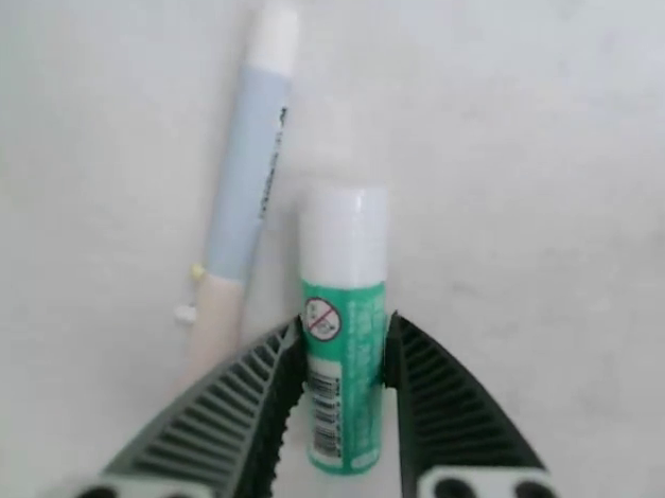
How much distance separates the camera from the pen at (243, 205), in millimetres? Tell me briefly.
Somewhere near 125 millimetres.
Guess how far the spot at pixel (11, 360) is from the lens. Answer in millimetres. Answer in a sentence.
The camera is 150 millimetres from the spot at pixel (11, 360).
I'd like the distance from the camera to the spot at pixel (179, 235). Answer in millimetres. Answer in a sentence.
Its depth is about 137 millimetres.
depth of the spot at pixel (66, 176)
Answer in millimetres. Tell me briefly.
134 millimetres, roughly.
